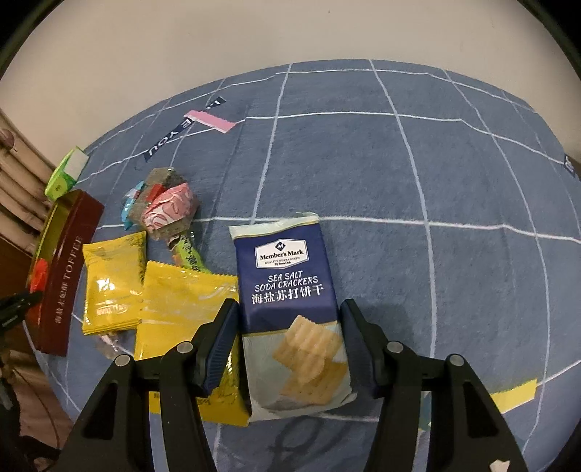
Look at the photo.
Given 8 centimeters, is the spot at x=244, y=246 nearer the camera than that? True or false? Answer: False.
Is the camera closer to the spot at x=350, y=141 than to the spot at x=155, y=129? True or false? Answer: True.
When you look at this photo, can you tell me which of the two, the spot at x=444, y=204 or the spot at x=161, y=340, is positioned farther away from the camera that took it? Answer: The spot at x=444, y=204.
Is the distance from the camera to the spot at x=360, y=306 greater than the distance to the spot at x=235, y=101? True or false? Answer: False.
